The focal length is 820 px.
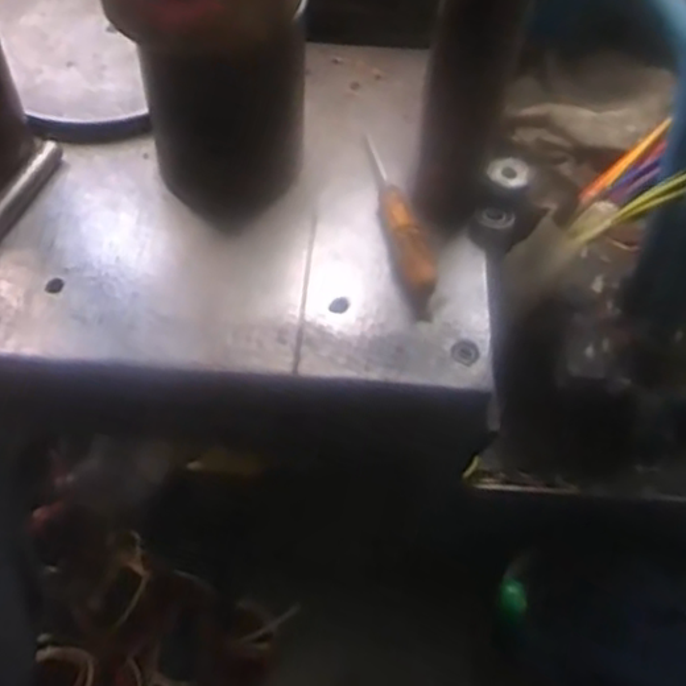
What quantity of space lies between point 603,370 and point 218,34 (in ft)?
1.423

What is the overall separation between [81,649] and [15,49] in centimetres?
57.0

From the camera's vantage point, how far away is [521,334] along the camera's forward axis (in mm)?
757

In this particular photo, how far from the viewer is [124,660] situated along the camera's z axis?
2.837 ft

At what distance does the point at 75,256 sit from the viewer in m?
0.662

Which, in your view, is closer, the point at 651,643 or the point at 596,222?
the point at 596,222

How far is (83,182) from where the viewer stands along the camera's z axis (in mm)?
697

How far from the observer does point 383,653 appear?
0.939 metres

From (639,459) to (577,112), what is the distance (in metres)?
0.333

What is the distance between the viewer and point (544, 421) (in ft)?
2.521

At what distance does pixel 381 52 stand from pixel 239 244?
0.896 ft

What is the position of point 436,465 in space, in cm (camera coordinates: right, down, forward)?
(9.9, 11.8, 93.0)

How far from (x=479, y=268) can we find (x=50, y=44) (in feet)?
1.536

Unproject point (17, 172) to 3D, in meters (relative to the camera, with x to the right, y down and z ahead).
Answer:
(-0.278, -0.149, 0.680)

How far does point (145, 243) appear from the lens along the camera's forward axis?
2.218 ft

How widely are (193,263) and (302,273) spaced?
9.1 cm

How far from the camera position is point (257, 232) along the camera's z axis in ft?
2.240

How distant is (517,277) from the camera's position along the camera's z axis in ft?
2.441

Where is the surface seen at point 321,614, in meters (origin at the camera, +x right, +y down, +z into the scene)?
(-0.024, 0.267, 0.946)
